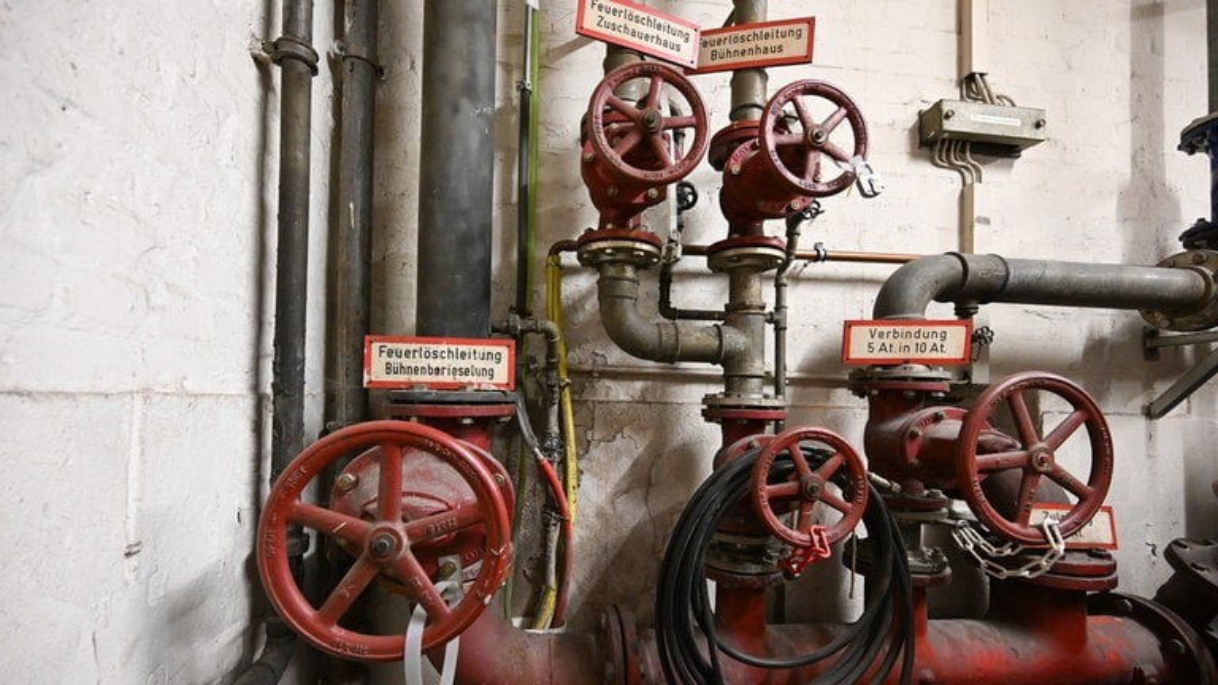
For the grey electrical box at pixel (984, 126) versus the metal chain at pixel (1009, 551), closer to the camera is the metal chain.
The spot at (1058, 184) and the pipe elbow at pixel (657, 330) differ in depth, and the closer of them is the pipe elbow at pixel (657, 330).
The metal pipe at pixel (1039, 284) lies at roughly 136 centimeters from the camera.
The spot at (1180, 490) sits 158 centimeters from the camera.
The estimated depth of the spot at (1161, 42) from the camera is 169 centimeters.
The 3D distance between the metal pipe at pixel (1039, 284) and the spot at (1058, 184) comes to 46 centimeters.
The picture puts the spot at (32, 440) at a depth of 68 centimeters.
